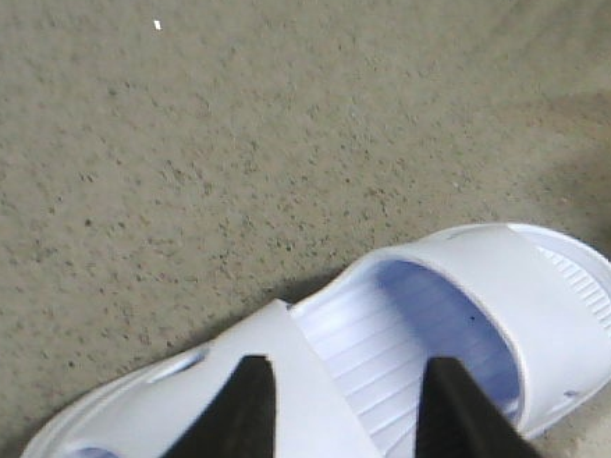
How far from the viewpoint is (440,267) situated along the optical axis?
272mm

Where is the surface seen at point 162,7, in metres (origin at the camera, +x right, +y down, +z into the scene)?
(-0.083, -0.129, 0.404)

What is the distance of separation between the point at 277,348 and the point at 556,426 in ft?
0.681

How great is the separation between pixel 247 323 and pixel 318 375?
37 millimetres

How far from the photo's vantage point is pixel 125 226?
31.6 centimetres

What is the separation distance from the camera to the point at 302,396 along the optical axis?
9.68 inches

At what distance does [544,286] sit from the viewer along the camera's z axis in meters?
0.296

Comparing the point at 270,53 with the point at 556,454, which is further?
the point at 270,53

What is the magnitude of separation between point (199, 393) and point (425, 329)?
0.372 ft

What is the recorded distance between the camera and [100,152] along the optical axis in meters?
0.330

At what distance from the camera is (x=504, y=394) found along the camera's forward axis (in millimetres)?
265

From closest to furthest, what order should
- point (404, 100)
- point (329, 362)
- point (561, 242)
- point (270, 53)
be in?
1. point (329, 362)
2. point (561, 242)
3. point (270, 53)
4. point (404, 100)

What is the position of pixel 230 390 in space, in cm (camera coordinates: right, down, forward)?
(-1.0, 2.3, 9.8)

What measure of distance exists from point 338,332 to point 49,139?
0.157 metres

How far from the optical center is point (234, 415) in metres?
0.091

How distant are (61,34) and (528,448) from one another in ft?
1.096

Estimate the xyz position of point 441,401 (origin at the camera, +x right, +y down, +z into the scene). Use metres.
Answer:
(0.019, 0.024, 0.097)

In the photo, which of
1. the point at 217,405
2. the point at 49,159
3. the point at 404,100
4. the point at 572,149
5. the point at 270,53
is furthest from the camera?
the point at 572,149

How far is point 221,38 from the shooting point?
1.364 feet

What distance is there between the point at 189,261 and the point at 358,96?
190mm

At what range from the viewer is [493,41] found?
59.7 centimetres

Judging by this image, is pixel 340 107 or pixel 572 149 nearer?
pixel 340 107

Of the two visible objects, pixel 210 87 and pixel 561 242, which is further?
pixel 210 87
